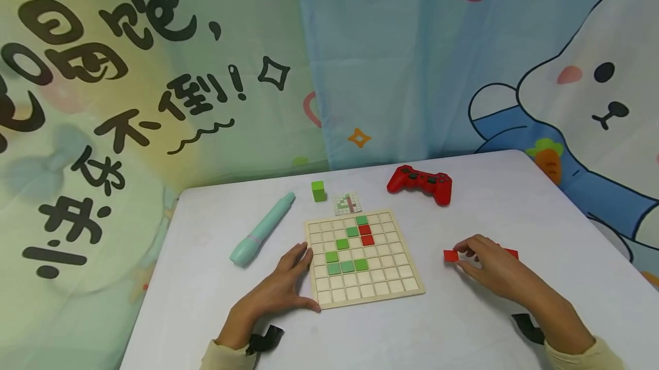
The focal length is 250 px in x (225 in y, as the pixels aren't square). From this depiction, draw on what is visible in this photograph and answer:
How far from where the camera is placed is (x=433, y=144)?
755mm

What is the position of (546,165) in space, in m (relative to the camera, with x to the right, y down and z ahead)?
(0.596, -0.060, 0.671)

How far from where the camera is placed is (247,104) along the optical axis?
0.585m

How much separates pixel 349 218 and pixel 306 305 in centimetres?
23.8

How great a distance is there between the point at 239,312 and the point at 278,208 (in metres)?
0.260

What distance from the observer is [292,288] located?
1.591 feet

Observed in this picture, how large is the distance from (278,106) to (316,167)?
0.803 ft

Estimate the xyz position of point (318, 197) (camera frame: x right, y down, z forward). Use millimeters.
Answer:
(-5, 36, 650)

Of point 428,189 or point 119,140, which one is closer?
point 119,140

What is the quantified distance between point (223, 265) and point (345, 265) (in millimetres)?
275

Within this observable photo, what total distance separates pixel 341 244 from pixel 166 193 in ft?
1.559

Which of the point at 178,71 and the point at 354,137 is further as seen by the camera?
the point at 354,137

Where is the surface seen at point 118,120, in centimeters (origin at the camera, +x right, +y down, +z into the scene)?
(-40.4, -14.5, 50.8)

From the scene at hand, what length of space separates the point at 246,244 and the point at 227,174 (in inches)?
10.85

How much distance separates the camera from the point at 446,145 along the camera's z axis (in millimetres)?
758

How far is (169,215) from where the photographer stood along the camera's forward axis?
0.663 meters

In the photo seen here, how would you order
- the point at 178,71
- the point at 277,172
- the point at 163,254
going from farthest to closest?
the point at 277,172 > the point at 163,254 > the point at 178,71

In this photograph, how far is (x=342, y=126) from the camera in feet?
2.143

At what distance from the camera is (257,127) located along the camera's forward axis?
638 millimetres

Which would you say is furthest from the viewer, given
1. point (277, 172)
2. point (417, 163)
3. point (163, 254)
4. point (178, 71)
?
point (277, 172)

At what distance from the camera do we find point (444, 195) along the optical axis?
2.031 feet

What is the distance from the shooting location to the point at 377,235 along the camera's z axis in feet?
1.918

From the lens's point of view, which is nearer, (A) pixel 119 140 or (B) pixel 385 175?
(A) pixel 119 140
